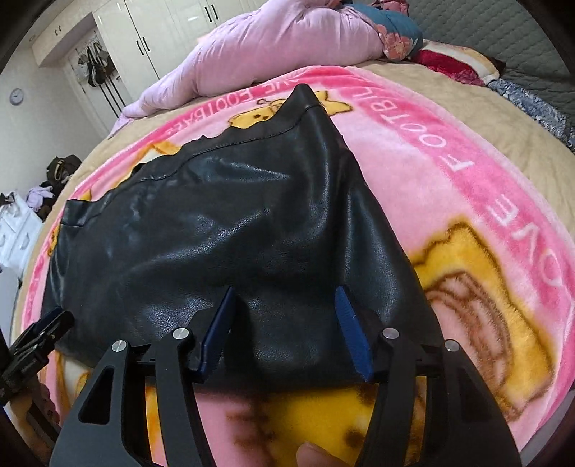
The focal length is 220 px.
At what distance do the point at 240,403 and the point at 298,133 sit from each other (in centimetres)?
20.7

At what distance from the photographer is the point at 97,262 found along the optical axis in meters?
0.160

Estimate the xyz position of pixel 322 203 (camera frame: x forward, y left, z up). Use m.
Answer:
(0.132, -0.022, 0.020)

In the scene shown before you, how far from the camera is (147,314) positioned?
11.5cm

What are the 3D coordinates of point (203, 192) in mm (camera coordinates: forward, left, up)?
(166, 66, 35)

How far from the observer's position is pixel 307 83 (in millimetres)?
422

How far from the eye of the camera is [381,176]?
0.192 m

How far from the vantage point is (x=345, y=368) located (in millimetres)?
97

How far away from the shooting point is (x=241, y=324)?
115 millimetres

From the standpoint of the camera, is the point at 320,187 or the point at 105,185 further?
the point at 105,185

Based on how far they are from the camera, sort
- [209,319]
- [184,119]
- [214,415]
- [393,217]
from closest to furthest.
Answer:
1. [209,319]
2. [214,415]
3. [393,217]
4. [184,119]

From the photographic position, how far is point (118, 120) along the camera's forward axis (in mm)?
1125

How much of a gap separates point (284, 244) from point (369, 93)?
0.363 meters

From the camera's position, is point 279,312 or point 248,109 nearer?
point 279,312

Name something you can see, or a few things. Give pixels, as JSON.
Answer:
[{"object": "bed", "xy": [478, 119]}, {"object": "white dresser", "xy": [15, 230]}]

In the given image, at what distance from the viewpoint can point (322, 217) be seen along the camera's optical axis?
0.128m

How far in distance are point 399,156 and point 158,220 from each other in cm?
24.2

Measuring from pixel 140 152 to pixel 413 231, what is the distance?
578 mm
